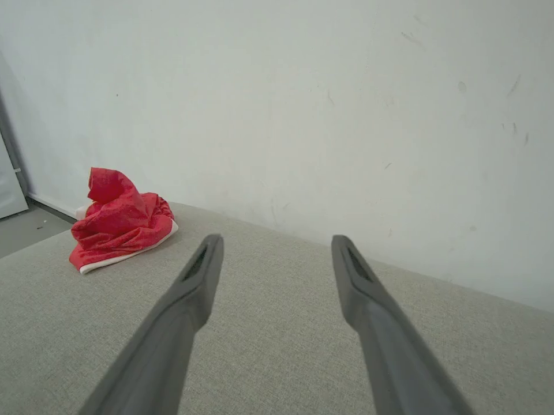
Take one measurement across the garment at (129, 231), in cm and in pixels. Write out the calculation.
Real size ≈ 12.5 cm
Opposite edges: (76, 214), (162, 242)
Apparent size = √((162 − 76)² + (242 − 214)²) = 90 px
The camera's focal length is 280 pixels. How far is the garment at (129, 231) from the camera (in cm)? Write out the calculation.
Distance from the camera = focal length × real size ÷ apparent size = 280 × 12.5 ÷ 90 = 38.9 cm
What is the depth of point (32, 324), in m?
0.300
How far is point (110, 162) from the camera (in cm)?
95.4
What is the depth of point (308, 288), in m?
0.352
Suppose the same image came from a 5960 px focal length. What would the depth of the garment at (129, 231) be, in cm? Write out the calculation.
Distance from the camera = focal length × real size ÷ apparent size = 5960 × 12.5 ÷ 90 = 827.8 cm
